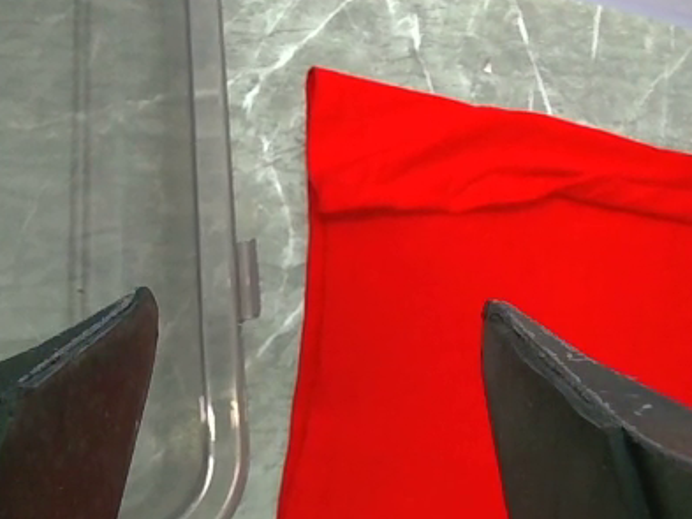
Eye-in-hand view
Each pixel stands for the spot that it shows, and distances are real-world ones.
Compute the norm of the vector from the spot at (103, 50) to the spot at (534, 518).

about 377mm

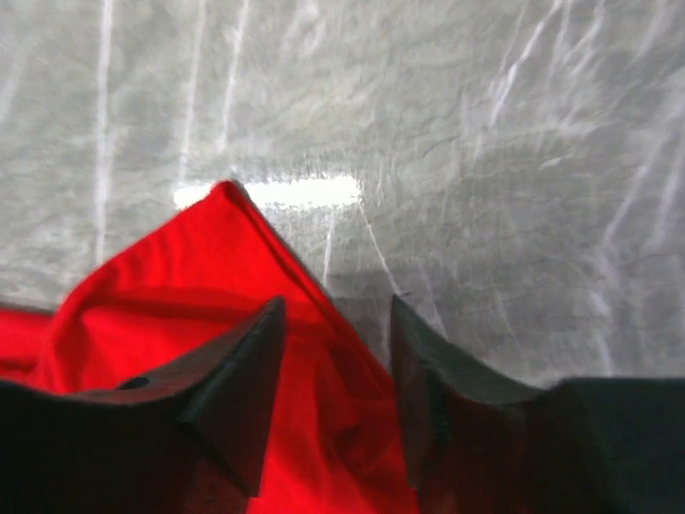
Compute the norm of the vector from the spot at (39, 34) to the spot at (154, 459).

about 208mm

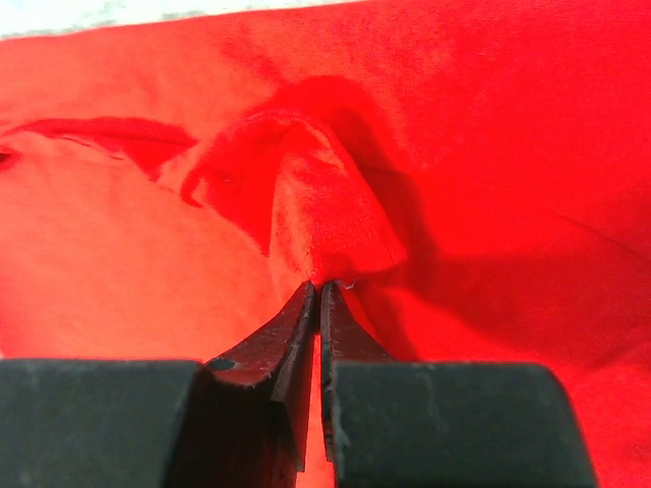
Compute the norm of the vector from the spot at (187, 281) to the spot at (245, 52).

about 128mm

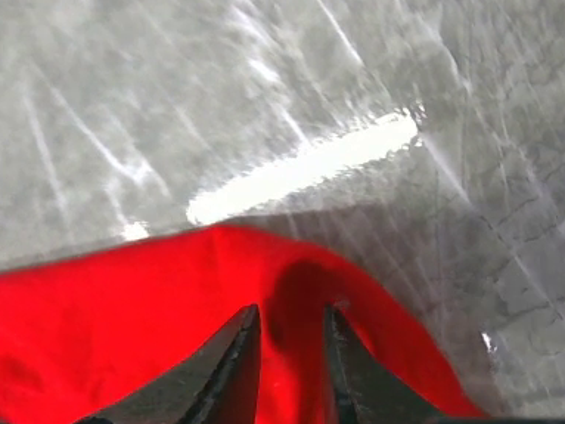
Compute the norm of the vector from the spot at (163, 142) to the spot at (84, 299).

about 74mm

